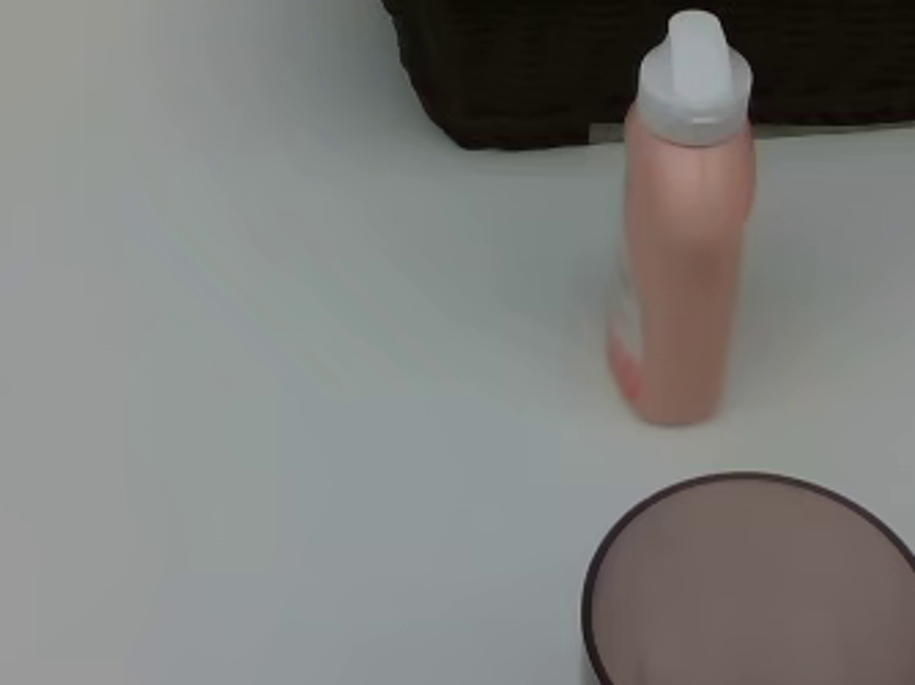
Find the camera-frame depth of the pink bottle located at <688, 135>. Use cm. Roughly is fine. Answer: 41
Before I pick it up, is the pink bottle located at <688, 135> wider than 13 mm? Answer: yes
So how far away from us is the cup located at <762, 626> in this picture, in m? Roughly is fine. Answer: 0.37
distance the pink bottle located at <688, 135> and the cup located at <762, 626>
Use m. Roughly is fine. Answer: 0.12
